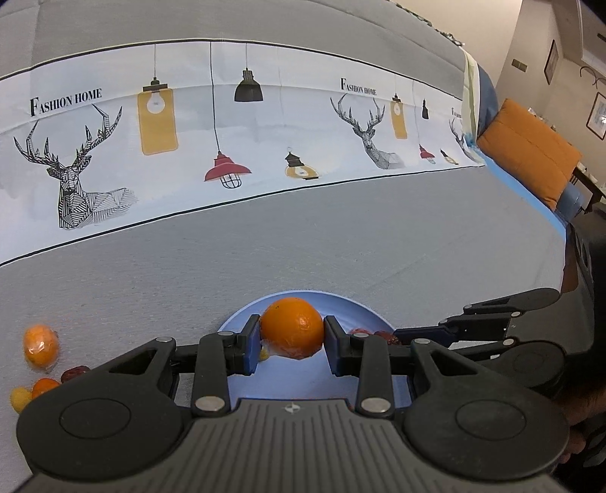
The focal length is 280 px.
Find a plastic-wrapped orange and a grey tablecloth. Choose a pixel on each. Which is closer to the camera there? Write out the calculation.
Plastic-wrapped orange: pixel (291, 327), depth ≈ 13.1 cm
Grey tablecloth: pixel (303, 242), depth ≈ 37.2 cm
Comparison: 13.1 < 37.2
Answer: plastic-wrapped orange
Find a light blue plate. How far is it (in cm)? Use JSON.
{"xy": [356, 309], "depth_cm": 28.4}
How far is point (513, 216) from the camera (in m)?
0.65
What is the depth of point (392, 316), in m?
0.31
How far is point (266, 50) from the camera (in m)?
0.43
